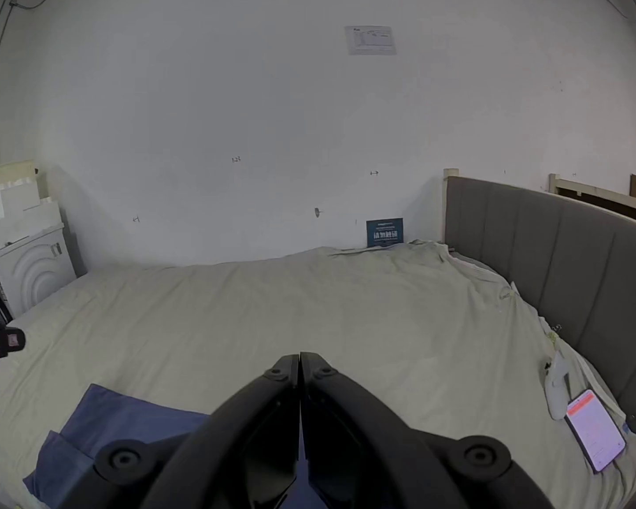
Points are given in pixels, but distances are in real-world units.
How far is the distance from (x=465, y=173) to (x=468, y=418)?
1.113 m

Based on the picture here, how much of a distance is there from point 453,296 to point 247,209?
3.013 ft

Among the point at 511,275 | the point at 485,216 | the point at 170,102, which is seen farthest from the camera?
the point at 170,102

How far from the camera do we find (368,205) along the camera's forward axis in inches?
44.17

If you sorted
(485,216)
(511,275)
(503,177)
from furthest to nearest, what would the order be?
1. (503,177)
2. (485,216)
3. (511,275)

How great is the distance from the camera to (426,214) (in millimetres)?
1135

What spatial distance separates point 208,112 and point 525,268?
133.1 centimetres

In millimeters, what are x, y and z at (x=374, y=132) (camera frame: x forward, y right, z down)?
(1008, 254, -535)

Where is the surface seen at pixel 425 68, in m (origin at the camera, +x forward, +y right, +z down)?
(0.889, 0.515, -0.858)

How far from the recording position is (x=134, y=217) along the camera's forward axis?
1.120 m

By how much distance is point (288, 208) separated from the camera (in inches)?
44.21

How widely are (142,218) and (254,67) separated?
96.2 cm

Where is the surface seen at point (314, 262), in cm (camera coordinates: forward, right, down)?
(101.3, -1.5, 3.2)

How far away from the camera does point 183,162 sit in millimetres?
1034

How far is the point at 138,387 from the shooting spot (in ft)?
1.332

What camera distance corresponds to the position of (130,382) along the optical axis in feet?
1.352

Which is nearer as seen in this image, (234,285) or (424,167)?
(234,285)

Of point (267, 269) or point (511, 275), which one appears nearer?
point (511, 275)

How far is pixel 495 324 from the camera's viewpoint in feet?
1.591

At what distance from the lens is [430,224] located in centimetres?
114.9

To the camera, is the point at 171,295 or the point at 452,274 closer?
the point at 452,274

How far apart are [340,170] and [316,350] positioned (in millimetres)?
802

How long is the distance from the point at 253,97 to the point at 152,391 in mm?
1132
